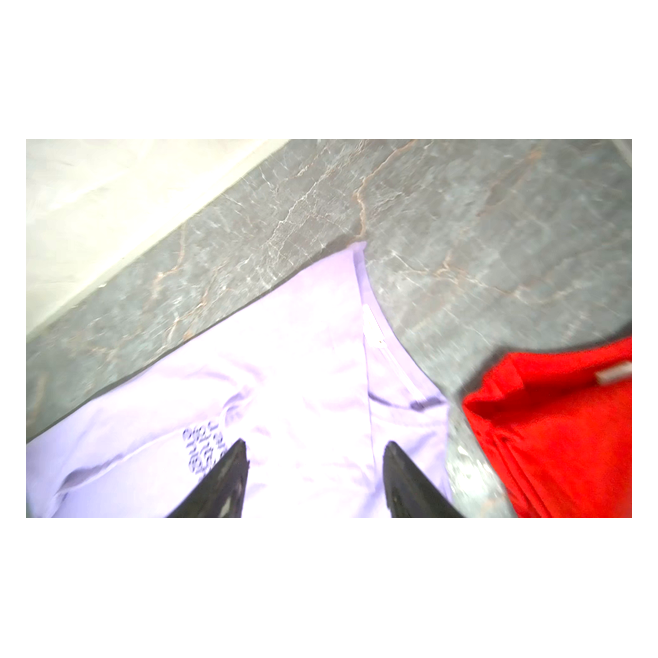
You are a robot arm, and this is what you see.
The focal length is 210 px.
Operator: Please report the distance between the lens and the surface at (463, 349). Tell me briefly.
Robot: Somewhere near 21.2cm.
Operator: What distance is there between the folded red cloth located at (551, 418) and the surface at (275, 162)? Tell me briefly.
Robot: Roughly 36.5cm in a straight line.
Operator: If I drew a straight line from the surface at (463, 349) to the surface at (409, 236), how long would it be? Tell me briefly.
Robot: Roughly 12.3cm.
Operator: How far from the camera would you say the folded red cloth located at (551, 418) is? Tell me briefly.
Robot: Looks like 16.8cm.
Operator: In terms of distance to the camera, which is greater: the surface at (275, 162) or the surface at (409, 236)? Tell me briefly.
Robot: the surface at (275, 162)
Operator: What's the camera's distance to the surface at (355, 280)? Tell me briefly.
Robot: About 22.8cm.
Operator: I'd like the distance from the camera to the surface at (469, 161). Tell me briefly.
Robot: The surface at (469, 161) sits about 21.5cm away.
